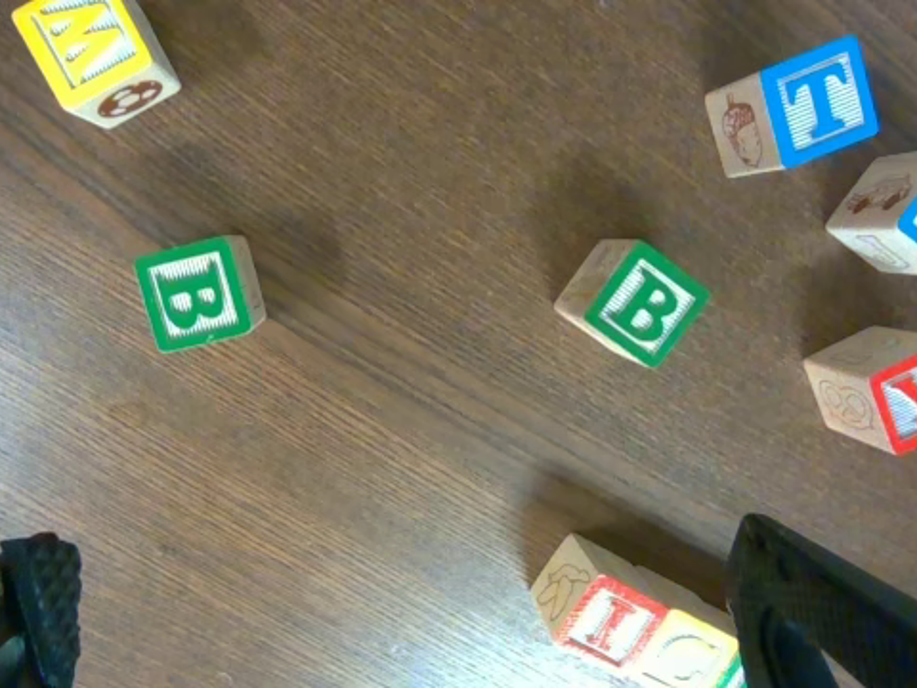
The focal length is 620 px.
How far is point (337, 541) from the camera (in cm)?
23.4
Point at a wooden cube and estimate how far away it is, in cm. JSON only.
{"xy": [887, 379], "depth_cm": 19.9}
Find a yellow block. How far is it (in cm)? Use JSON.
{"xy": [88, 48], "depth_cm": 17.4}
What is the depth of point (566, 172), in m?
0.214
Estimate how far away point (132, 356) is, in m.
0.220
